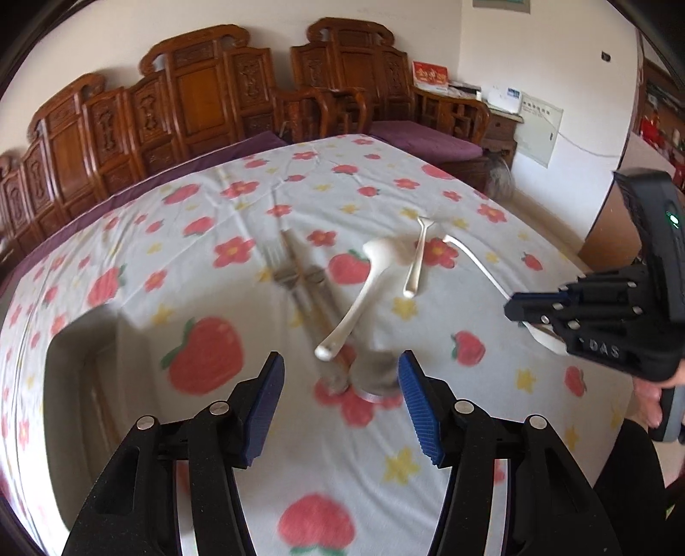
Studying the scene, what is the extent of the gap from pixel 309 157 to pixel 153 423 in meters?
0.556

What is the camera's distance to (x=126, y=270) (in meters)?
0.282

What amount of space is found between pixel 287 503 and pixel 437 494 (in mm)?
103

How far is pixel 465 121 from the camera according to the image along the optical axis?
100.5 centimetres

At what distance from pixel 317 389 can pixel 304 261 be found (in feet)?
0.473

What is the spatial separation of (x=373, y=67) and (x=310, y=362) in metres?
1.530

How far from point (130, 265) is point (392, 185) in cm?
43.4

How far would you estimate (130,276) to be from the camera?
0.895 feet

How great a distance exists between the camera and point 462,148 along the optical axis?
2.957 ft

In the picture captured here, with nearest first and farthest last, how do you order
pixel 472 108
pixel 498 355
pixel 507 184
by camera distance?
pixel 498 355
pixel 472 108
pixel 507 184

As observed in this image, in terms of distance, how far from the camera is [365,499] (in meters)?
0.135

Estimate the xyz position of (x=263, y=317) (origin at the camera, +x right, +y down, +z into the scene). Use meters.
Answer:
(-0.072, 0.024, 0.236)

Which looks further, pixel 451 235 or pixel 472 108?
pixel 472 108

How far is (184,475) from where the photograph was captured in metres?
0.131

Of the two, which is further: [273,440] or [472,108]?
[472,108]

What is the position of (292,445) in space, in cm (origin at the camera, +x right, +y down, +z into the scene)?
(-3.5, 10.9, 16.1)

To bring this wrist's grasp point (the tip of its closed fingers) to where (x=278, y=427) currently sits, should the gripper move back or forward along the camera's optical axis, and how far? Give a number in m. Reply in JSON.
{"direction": "forward", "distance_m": 0.039}

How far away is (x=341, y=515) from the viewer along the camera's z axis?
12.6cm

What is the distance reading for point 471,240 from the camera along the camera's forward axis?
317mm

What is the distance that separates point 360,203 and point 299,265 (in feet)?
0.503

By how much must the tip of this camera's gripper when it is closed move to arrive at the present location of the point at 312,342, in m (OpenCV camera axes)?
(-0.025, 0.009, 0.088)

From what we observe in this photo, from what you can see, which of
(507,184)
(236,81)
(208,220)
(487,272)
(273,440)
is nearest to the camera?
(273,440)

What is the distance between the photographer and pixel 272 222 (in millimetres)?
338

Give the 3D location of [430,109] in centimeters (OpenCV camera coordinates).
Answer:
(49.1, -100.5, 114.4)

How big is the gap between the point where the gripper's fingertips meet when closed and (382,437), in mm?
83

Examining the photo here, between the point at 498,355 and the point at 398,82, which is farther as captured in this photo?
the point at 398,82

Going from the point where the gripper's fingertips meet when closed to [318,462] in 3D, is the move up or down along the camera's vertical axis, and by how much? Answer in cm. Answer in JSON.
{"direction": "down", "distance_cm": 8.3}
